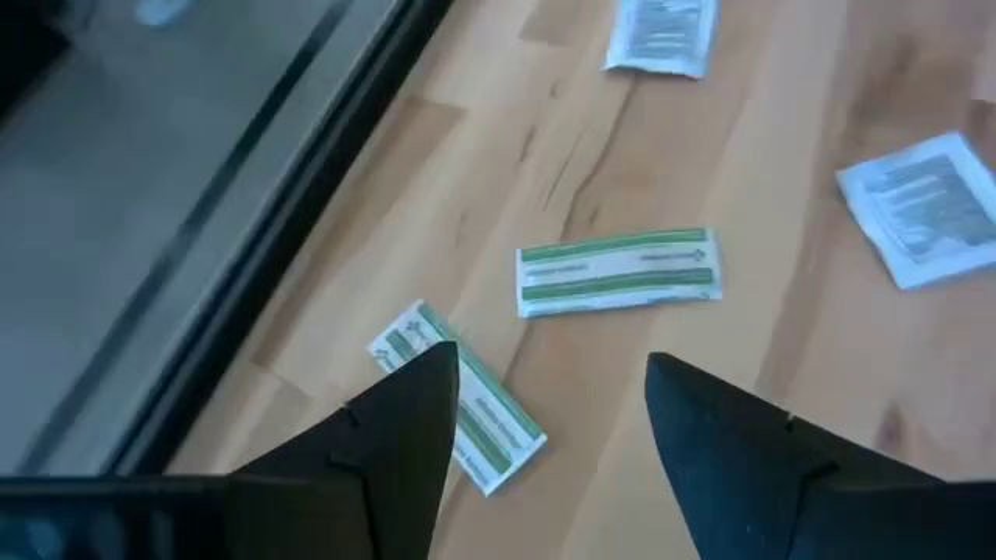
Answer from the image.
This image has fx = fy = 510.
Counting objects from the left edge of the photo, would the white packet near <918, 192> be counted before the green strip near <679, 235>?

No

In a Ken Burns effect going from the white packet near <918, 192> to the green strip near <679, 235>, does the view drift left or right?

Left

